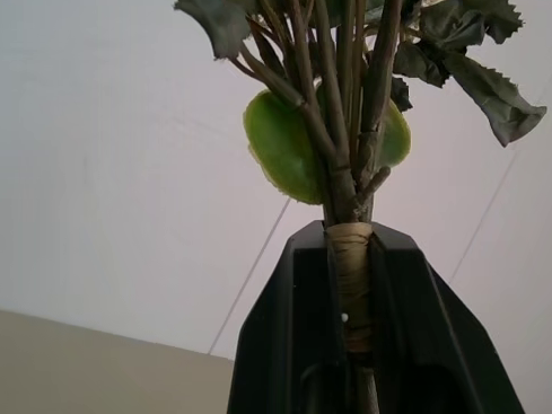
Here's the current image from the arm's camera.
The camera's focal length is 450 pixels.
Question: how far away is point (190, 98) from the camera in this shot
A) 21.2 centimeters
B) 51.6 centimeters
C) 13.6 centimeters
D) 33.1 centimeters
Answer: B)

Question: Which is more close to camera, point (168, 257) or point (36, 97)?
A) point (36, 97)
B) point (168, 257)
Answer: A)

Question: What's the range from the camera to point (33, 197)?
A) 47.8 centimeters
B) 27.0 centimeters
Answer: A)

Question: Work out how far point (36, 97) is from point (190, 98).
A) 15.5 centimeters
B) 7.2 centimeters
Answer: A)

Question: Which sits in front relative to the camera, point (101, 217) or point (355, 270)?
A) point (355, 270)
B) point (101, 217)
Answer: A)

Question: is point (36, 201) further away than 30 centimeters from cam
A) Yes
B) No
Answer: A)

